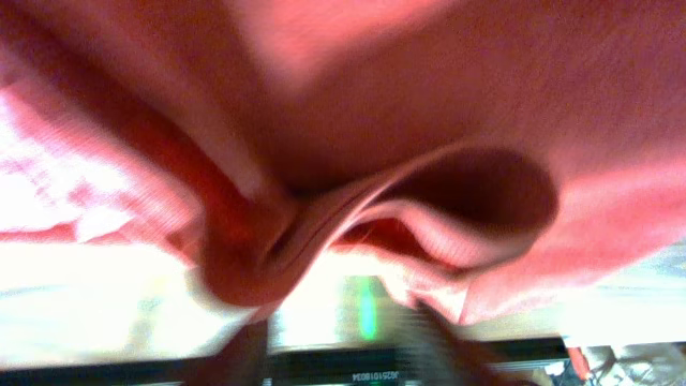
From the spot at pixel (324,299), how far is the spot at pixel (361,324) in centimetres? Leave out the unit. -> 6.5
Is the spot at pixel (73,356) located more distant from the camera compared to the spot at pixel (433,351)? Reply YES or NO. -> YES
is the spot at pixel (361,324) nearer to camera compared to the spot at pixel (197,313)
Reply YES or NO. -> NO
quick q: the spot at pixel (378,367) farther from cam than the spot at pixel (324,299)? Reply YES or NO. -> YES
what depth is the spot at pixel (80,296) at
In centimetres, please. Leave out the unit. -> 18.8
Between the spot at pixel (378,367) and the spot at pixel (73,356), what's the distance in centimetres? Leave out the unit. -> 27.2
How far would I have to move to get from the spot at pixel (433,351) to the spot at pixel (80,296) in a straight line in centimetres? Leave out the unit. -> 20.4
